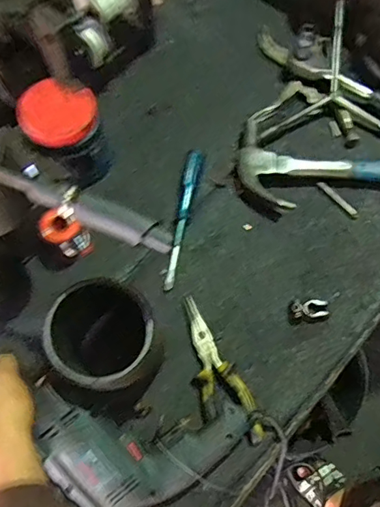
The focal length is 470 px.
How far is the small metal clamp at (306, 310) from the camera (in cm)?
62.1
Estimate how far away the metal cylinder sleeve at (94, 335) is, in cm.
54.4
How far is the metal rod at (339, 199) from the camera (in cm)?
65.9
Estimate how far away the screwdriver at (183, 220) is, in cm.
63.6
